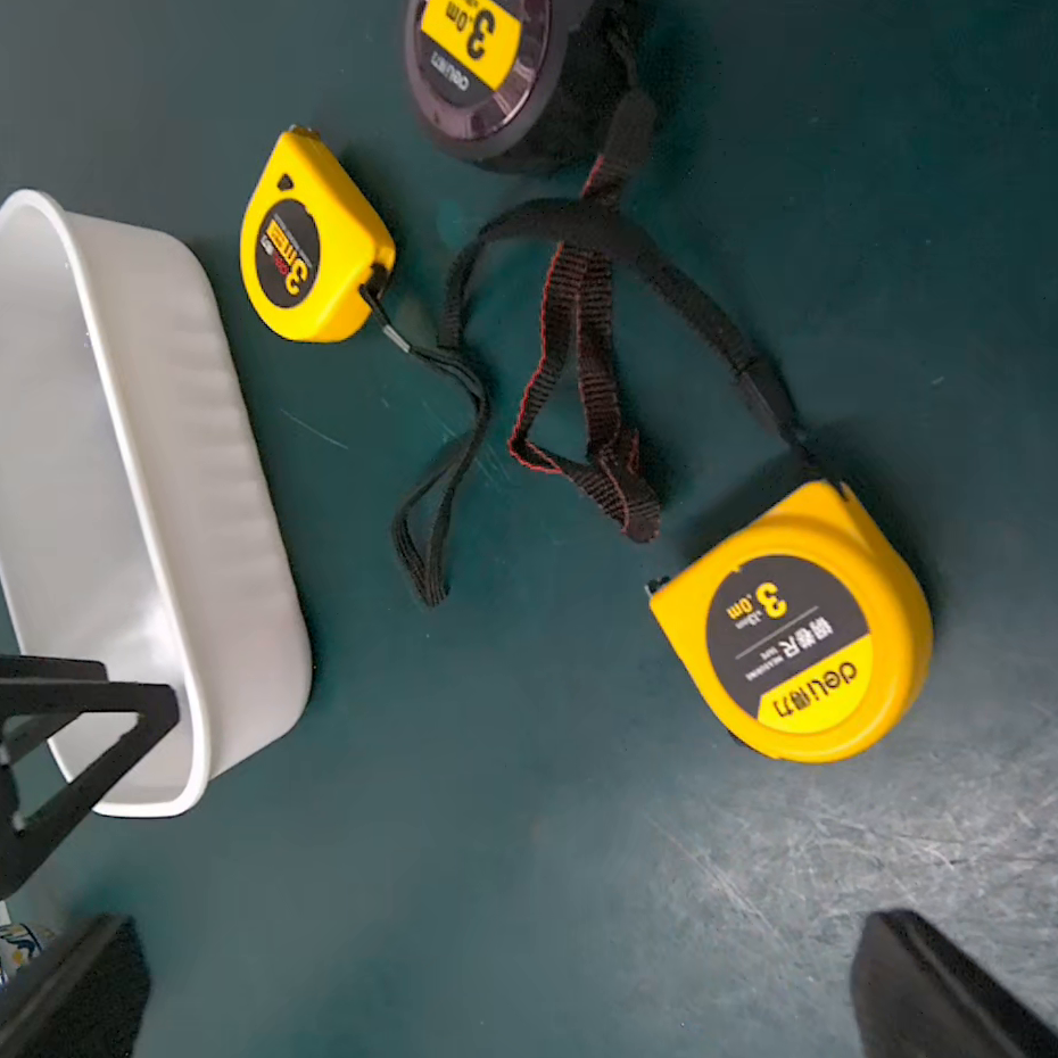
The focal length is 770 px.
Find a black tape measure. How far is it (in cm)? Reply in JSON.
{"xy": [521, 14], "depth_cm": 18.7}
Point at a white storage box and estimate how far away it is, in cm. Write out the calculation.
Location: (165, 530)
Opposite edges: (39, 192), (204, 787)
Size in pixels = √((204 - 39)² + (787 - 192)²) = 617 px
Real size ≈ 22.6 cm
Depth = focal length · real size / size in pixels = 770 · 22.6 / 617 = 28.2 cm
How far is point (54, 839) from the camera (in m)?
0.253
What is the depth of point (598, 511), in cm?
23.9
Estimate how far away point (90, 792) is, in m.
0.262
